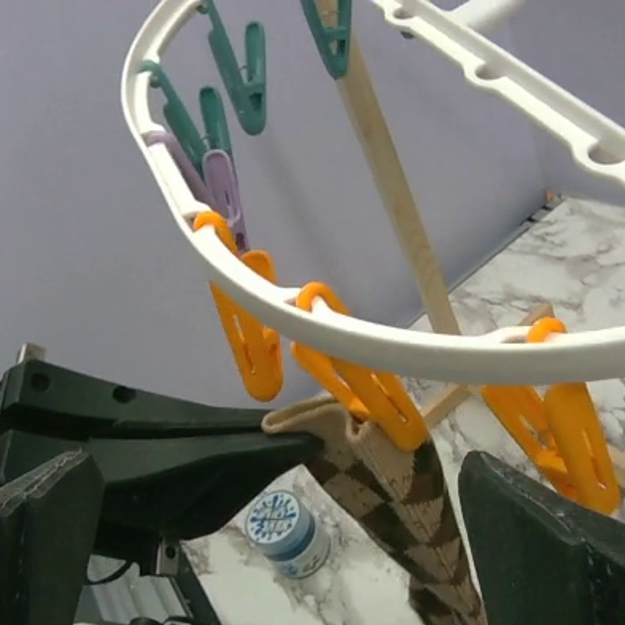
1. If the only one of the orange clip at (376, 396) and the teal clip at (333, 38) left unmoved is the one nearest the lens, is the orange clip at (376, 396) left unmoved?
yes
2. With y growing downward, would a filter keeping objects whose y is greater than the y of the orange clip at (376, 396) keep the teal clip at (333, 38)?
no
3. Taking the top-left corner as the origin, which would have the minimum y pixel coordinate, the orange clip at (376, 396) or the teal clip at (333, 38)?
the teal clip
